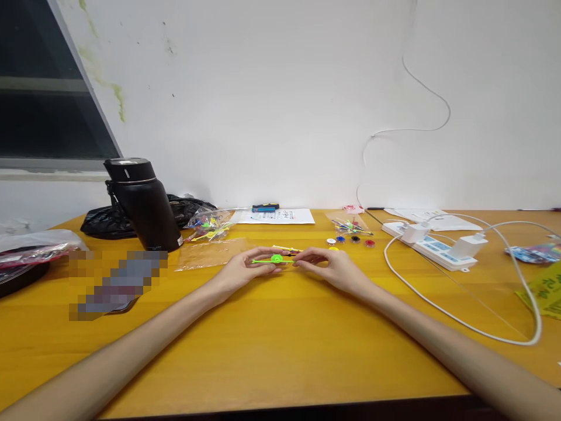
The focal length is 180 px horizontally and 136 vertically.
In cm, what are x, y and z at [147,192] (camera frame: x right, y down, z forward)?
(-26.0, -4.7, 36.5)

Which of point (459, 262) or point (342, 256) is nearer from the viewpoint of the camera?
point (342, 256)

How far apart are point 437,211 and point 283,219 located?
61.0 cm

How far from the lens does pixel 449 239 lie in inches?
20.40

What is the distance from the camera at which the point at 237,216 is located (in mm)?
634

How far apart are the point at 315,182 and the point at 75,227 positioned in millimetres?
729

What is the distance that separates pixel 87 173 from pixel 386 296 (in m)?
1.004

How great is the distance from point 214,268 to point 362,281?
287 mm

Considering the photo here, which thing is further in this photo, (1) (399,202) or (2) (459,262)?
(1) (399,202)

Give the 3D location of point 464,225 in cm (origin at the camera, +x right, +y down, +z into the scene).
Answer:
(63.2, 6.7, 62.8)

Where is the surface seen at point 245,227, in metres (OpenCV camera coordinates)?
(-0.109, 0.069, 0.574)

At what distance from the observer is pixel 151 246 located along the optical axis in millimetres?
423

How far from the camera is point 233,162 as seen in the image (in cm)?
63.8

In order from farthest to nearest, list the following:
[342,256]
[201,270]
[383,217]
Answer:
[383,217] → [201,270] → [342,256]

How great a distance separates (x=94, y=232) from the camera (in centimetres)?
49.0

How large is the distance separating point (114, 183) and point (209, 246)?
0.841 feet

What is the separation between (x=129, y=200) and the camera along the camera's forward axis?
36.0 cm

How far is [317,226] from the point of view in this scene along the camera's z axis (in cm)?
59.4

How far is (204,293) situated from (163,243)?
225 millimetres

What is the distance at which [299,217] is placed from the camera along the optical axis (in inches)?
25.31

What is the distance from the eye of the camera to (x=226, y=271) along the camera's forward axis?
12.35 inches

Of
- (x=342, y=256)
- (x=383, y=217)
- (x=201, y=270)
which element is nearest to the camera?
(x=342, y=256)

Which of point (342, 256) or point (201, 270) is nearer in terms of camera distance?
point (342, 256)
